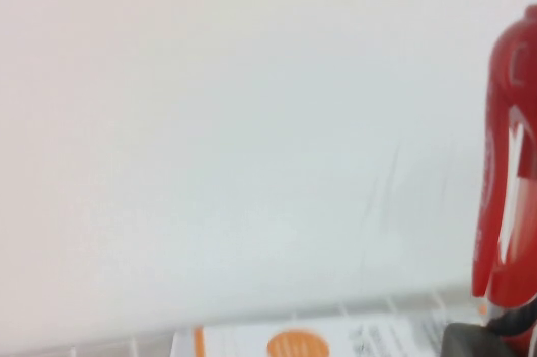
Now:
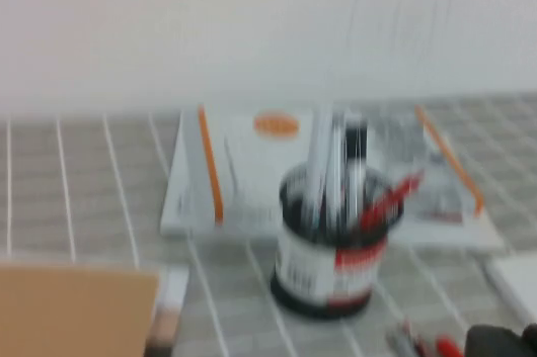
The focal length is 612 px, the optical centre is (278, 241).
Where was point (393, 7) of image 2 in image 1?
[438, 187]
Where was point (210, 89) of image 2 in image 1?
[211, 298]
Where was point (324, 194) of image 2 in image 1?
out of view
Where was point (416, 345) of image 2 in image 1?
out of view
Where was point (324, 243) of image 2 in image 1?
out of view
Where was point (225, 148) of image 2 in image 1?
out of view
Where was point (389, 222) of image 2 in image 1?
out of view
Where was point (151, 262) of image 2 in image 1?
out of view
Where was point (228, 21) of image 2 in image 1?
[229, 222]
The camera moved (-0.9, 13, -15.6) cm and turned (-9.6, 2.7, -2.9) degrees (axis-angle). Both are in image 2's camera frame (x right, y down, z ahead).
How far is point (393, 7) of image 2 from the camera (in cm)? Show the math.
In image 1: (438, 187)
Lens distortion: small
Without the rotation = (438, 187) rotated by (9.6, -2.7, 2.9) degrees = (417, 90)
Parallax in y = 90 - 7 = 83 px
Pixels from centre = 90 - 241 = -151 px
Depth = (focal length * move down - pixels from centre * move ahead) / parallax = (612 * 13 - (-151) * (-15.6)) / 83 = (7956 - 2355.6) / 83 = 5600.4 / 83 = 67.5 cm
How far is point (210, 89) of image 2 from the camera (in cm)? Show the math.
In image 1: (211, 298)
Lens distortion: small
Without the rotation = (211, 298) rotated by (9.6, -2.7, 2.9) degrees = (181, 191)
Parallax in y = 191 - 89 = 102 px
Pixels from centre = 191 - 241 = -50 px
Depth = (focal length * move down - pixels from centre * move ahead) / parallax = (612 * 13 - (-50) * (-15.6)) / 102 = (7956 - 780) / 102 = 7176 / 102 = 70.4 cm
